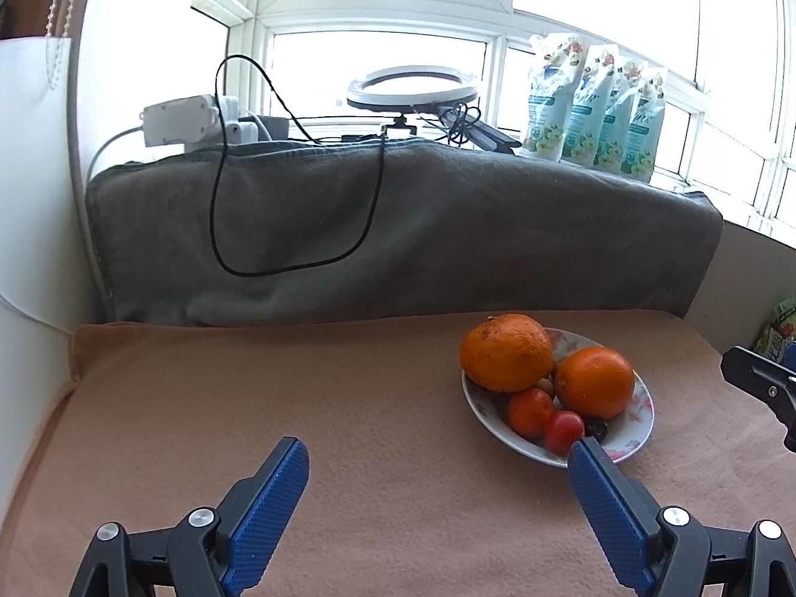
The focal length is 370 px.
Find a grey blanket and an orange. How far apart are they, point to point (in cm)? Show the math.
Grey blanket: pixel (470, 230), depth ≈ 34.6 cm
Orange: pixel (507, 354), depth ≈ 26.4 cm
Gap across the image ≈ 11.9 cm
Depth gap = 34.6 − 26.4 = 8.2 cm
Total distance = √(gap across the image² + depth gap²) = √(11.9² + 8.2²) = 14.5 cm
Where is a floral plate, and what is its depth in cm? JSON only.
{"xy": [630, 430], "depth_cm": 27.8}
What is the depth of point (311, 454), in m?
0.258
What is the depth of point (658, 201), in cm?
38.3
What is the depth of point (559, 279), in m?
0.418
